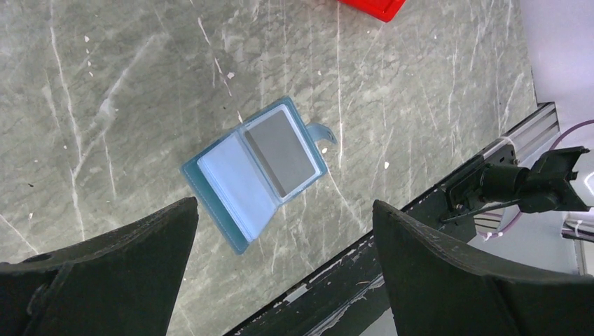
The approach depth from the fingertips to the card holder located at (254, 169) is about 122 mm.
Relative to my fingers, the card holder is on my left.
